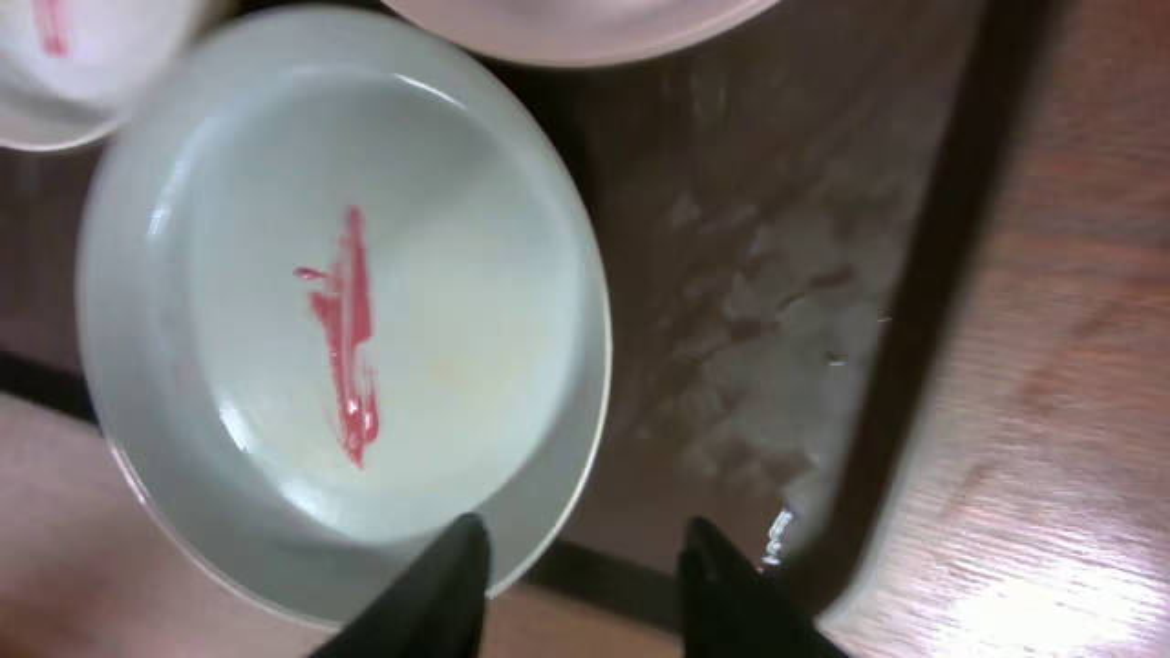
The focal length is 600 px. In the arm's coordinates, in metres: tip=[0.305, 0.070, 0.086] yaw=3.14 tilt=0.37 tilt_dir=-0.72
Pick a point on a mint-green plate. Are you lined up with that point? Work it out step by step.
Mint-green plate: at (348, 313)
Going straight down, the gripper lands at: (665, 387)
Error right in the image ≈ -0.107 m
Error up in the image ≈ 0.019 m
Image right, in the arm's axes = (cos(yaw), sin(yaw)) = (cos(3.14), sin(3.14)) = (-1.000, 0.002)
Image up, in the arm's axes = (-sin(yaw), cos(yaw)) = (-0.002, -1.000)
Move = error right × image right + error up × image up = -0.107 × (-1.000, 0.002) + 0.019 × (-0.002, -1.000) = (0.107, -0.019) m
New position = tip + move = (0.305, 0.070) + (0.107, -0.019) = (0.412, 0.051) m
Distance to move = √(0.107² + (-0.019)²) = 0.109 m
Lined up (within 0.02 m)? 0.109 ≥ 0.02, so no
